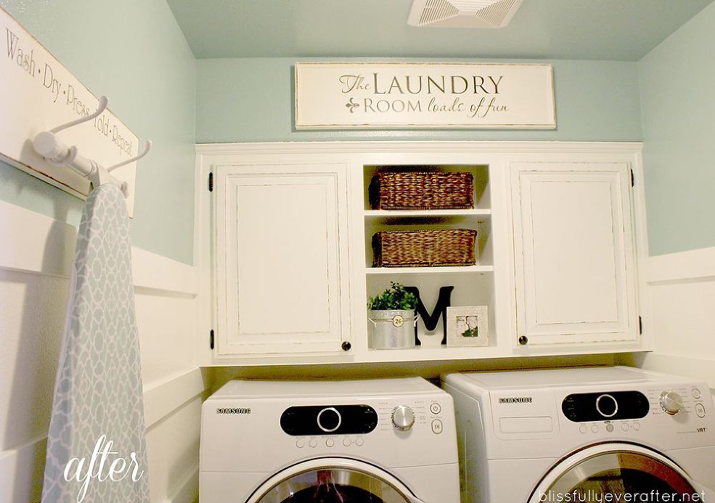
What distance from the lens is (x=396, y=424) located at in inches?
60.8

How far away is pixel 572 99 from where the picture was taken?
86.4 inches

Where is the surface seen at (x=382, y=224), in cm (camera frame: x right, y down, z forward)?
(11, -12, 225)

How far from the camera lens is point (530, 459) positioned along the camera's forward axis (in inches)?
61.2

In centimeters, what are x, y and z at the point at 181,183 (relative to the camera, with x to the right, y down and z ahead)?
(-64, -25, 183)

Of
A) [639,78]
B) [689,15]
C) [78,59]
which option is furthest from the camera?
[639,78]

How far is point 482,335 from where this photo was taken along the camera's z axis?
6.60 feet

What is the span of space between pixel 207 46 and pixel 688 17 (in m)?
1.80

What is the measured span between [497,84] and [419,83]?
0.33m

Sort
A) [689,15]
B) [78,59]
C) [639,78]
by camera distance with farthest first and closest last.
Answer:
[639,78] > [689,15] > [78,59]

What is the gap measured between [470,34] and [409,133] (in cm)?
43

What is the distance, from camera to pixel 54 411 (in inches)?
32.5

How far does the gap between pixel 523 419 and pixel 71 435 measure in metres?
1.26

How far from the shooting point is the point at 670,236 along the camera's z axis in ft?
6.55

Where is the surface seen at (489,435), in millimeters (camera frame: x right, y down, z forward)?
(406, 567, 1566)

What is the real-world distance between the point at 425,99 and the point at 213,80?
87 cm

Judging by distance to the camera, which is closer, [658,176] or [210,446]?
[210,446]

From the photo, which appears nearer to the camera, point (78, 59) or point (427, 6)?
point (78, 59)

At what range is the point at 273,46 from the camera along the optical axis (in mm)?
2006

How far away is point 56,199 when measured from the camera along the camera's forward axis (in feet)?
3.29

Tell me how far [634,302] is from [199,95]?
1.94 m

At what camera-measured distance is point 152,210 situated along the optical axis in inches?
60.1
